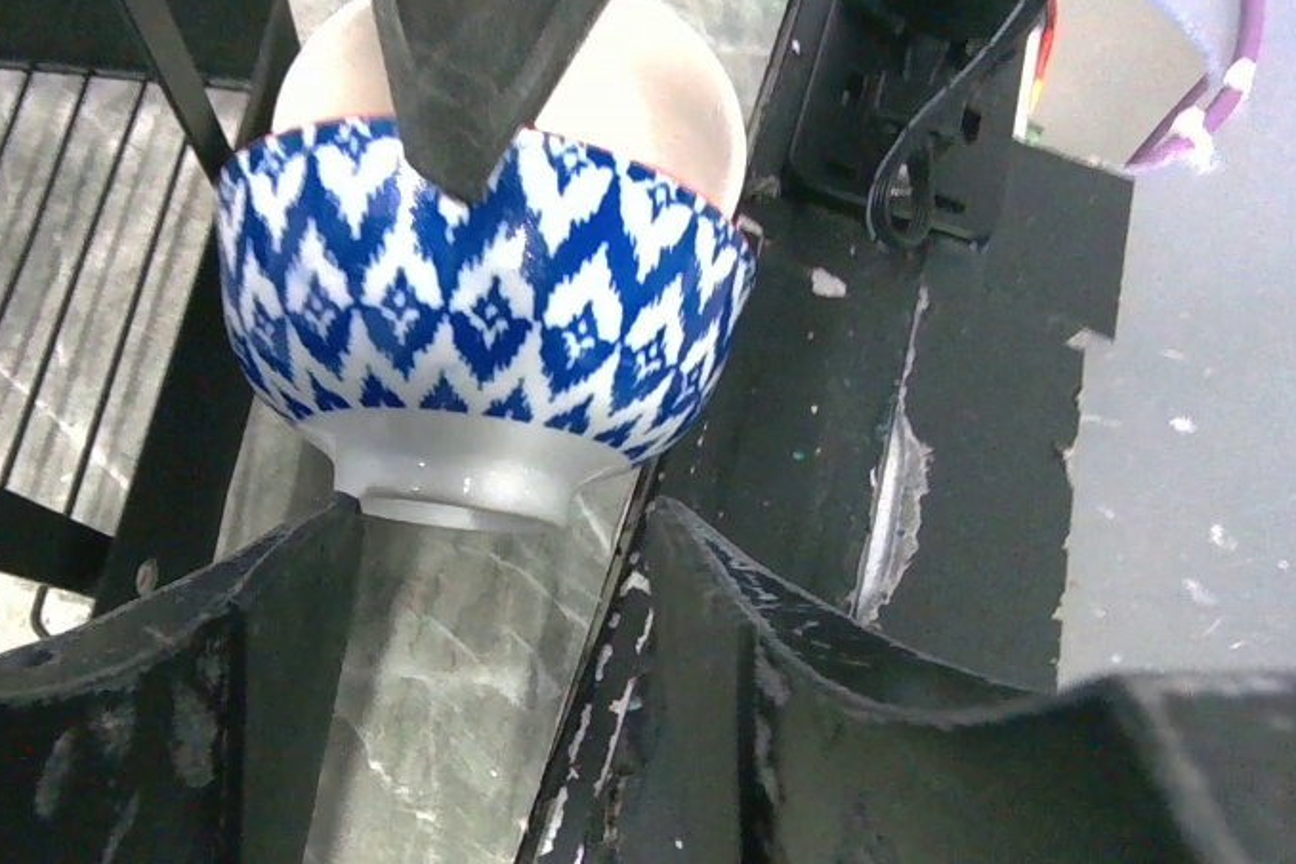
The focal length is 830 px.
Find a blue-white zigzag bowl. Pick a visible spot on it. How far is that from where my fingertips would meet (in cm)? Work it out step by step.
Where the fingertips would meet: at (502, 508), depth ≈ 14.9 cm
Blue-white zigzag bowl: at (480, 344), depth ≈ 13.6 cm
Ahead = object depth - fingertip depth = 13.6 - 14.9 = -1.3 cm
Right of the fingertips ≈ -0.3 cm
Down from the fingertips ≈ -2.8 cm
Straight-line distance = sqrt(ahead^2 + right^2 + down^2) = sqrt((-1.3)^2 + (-0.3)^2 + (-2.8)^2) = 3.1 cm
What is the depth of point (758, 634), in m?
0.084
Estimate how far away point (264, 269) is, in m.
0.143
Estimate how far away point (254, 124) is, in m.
0.204
